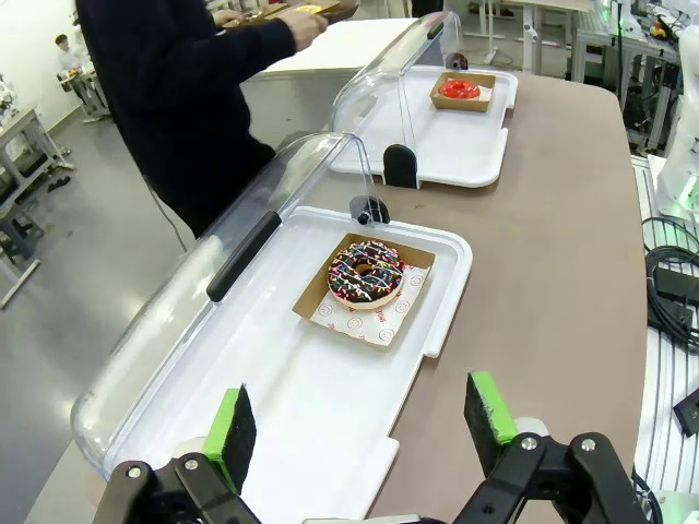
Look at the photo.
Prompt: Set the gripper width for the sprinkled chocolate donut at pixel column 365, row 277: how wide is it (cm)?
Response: 9 cm

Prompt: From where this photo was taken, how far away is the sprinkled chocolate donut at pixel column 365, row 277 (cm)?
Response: 47 cm

